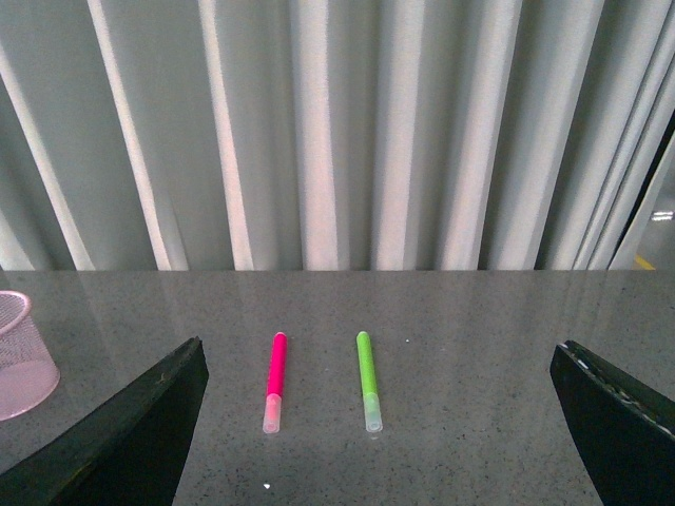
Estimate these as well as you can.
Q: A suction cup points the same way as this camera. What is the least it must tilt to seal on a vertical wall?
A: About 28°
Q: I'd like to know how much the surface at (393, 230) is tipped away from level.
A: About 84°
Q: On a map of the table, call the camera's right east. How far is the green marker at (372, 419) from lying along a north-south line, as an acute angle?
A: About 1°
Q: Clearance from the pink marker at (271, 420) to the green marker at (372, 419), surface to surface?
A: About 8.2 cm
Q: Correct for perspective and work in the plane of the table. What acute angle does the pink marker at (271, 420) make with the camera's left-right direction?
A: About 88°
